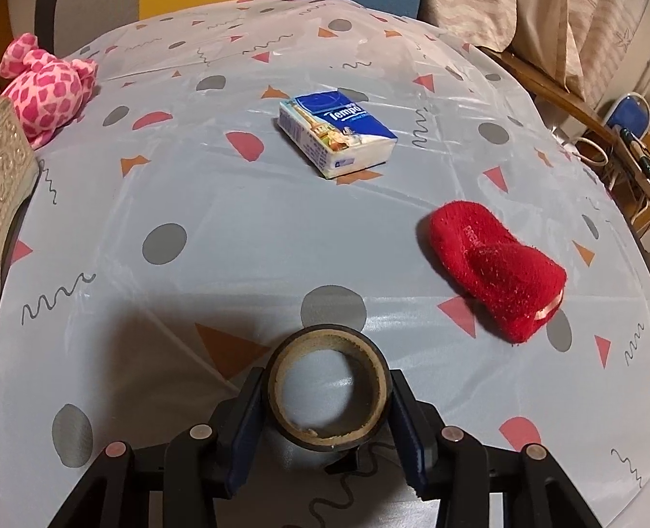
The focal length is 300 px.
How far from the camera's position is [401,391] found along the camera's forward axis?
9.9cm

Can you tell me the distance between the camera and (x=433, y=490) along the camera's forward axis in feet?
0.197

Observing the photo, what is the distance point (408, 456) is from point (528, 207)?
218 mm

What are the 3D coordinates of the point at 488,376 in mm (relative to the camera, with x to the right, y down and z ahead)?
(83, 55, 125)

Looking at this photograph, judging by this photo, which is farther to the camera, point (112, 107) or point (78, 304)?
point (112, 107)

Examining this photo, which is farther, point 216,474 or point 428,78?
point 428,78

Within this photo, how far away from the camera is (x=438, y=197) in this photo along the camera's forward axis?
0.187 meters

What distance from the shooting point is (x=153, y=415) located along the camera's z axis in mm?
98

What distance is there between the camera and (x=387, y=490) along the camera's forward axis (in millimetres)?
92

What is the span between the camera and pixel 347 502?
0.089m

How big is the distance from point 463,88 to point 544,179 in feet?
0.413

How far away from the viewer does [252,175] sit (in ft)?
0.583

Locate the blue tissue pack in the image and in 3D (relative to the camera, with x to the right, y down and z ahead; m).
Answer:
(336, 135), at (0.007, -0.078, 0.168)

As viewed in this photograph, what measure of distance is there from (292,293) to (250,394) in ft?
0.183

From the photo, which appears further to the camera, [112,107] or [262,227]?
[112,107]

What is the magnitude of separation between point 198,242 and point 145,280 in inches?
1.38

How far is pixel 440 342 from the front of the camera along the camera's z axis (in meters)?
0.133

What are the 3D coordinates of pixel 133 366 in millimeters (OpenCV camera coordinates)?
(-87, 44, 108)
